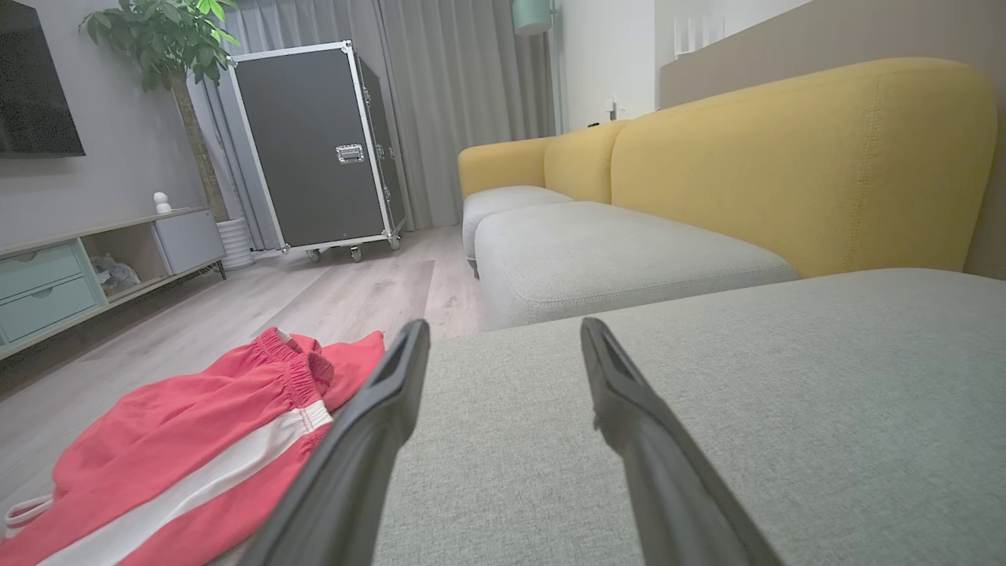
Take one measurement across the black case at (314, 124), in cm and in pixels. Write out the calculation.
Actual size: about 118.3 cm
Edge pixels: (298, 47), (341, 246)
Size in pixels = sqrt((341 - 298)^2 + (246 - 47)^2) = 204 px
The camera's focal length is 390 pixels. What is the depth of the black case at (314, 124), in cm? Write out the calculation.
Distance from the camera = focal length * actual size / size in pixels = 390 * 118.3 / 204 = 226.2 cm
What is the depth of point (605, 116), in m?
2.408
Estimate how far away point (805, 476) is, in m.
0.222
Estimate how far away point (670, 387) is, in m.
0.312
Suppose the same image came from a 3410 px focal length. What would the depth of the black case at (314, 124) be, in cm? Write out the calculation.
Distance from the camera = focal length * actual size / size in pixels = 3410 * 118.3 / 204 = 1977.5 cm
